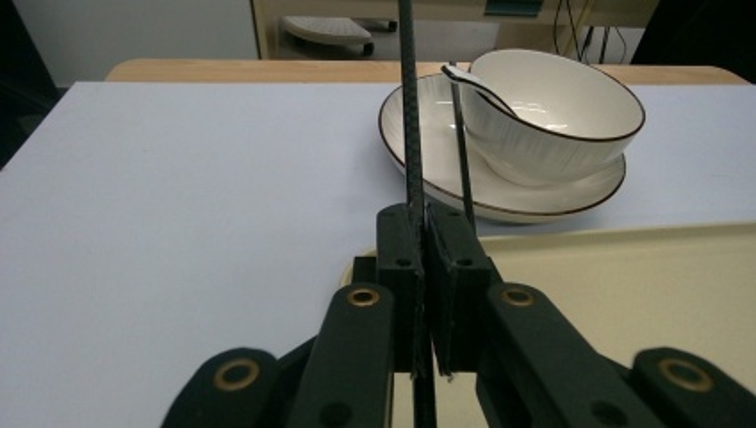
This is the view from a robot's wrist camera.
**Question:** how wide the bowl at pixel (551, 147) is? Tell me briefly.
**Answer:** 11.1 cm wide.

